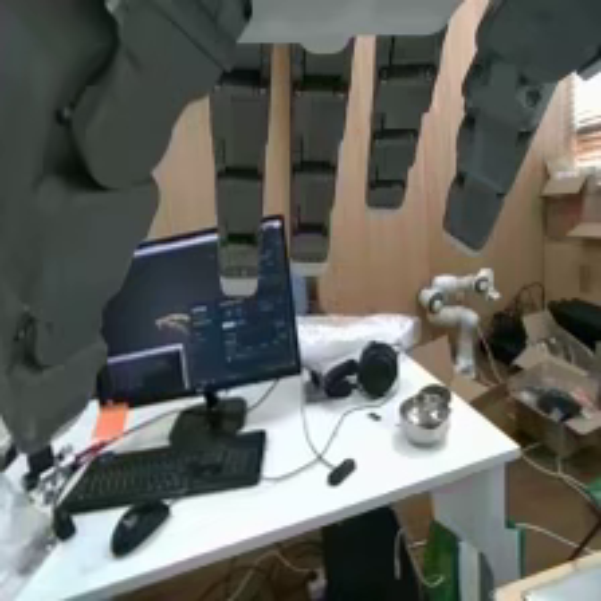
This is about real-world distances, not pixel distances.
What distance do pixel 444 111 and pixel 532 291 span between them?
137.1 centimetres

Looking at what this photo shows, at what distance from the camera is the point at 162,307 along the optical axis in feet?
3.177

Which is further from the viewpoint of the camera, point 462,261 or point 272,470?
point 462,261

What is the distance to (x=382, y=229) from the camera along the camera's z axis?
8.656ft

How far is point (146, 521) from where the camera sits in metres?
0.678

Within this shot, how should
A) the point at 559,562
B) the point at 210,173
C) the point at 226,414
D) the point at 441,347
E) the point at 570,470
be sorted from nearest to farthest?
the point at 226,414 → the point at 559,562 → the point at 570,470 → the point at 441,347 → the point at 210,173

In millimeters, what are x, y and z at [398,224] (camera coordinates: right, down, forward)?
(679, -409, 2658)

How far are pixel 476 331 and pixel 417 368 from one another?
1.797 meters

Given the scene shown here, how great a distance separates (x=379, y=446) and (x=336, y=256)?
1.845 m

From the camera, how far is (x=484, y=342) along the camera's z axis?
291.7 cm

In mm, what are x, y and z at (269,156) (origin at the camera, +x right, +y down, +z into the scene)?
(-252, -776, 2663)

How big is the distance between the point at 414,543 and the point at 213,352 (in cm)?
114.7

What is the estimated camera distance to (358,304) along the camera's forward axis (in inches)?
104.92

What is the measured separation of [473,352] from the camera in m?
2.706

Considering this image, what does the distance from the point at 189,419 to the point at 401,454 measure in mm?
576

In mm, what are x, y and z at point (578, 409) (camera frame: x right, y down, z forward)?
(1374, 417, 1829)

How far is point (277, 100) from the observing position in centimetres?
261.3

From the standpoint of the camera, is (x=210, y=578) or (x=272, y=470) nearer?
(x=272, y=470)

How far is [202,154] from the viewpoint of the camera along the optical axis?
2561 millimetres

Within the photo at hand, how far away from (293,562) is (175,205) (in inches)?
74.12

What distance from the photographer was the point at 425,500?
69.71 inches

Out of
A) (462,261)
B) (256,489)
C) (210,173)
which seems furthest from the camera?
(462,261)

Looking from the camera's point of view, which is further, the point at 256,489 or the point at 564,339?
the point at 564,339
